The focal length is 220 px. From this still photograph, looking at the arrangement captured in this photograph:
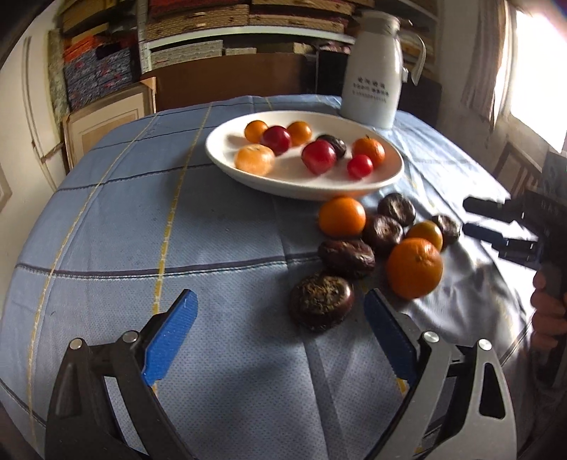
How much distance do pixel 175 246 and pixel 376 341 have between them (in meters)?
0.178

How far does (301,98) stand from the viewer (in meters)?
0.565

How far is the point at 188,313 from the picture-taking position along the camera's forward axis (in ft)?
0.321

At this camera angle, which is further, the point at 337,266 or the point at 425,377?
the point at 337,266

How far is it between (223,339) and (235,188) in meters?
0.164

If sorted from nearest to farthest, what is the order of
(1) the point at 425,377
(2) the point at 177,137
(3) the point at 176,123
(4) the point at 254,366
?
(1) the point at 425,377 < (4) the point at 254,366 < (2) the point at 177,137 < (3) the point at 176,123

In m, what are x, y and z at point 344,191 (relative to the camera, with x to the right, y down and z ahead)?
(0.055, -0.036, 0.177)

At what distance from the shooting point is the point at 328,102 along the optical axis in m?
0.548

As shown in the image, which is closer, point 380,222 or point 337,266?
point 337,266

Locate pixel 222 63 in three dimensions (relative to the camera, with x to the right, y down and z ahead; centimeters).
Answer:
(-30.2, -88.2, 84.9)

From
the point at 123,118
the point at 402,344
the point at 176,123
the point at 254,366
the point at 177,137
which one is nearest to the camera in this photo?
the point at 402,344

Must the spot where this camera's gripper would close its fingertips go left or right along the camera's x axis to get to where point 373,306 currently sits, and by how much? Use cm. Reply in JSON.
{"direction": "right", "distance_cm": 4.6}

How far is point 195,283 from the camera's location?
15.5 cm

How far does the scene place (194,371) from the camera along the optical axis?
109mm

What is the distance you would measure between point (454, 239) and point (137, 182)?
0.396m

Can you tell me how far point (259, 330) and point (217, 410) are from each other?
0.062 meters

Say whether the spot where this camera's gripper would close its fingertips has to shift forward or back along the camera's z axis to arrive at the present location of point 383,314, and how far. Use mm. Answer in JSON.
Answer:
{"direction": "back", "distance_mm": 45}

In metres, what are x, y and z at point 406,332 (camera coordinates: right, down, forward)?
(0.049, 0.039, 0.068)

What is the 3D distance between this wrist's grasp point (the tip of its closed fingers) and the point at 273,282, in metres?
0.029

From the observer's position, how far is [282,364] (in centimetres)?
11.7

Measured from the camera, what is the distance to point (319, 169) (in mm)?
231

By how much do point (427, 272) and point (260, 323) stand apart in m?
0.120

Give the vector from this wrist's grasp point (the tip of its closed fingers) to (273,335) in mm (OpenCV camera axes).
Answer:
(-4, 32, 0)

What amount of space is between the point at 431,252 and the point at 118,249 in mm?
272

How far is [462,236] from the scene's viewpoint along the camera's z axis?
0.642ft

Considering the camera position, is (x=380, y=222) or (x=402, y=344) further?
(x=380, y=222)

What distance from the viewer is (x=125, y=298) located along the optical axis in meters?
0.138
